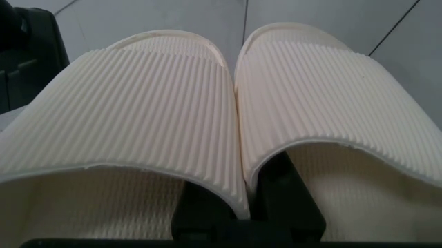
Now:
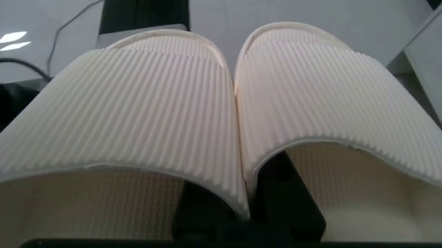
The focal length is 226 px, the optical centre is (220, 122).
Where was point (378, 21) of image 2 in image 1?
[229, 40]
